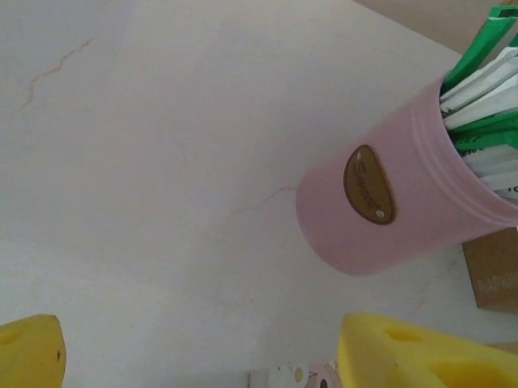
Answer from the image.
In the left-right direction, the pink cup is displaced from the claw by 5.1 inches to the right.
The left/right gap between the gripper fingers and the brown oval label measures 4.6 inches to the right.
